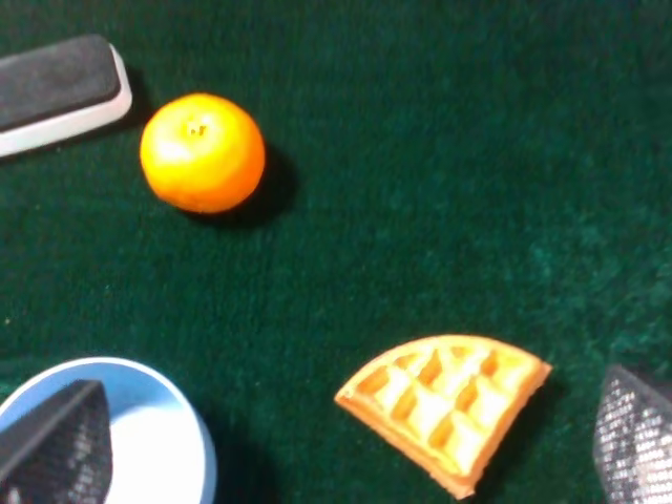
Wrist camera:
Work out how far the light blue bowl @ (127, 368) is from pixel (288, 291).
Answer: 108mm.
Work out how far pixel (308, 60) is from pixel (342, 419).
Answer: 260mm.
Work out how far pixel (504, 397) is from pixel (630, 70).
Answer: 262mm.
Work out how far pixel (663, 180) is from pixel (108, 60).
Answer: 375mm.
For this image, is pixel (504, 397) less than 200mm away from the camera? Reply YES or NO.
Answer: NO.
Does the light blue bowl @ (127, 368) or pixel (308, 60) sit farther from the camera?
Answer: Pixel (308, 60).
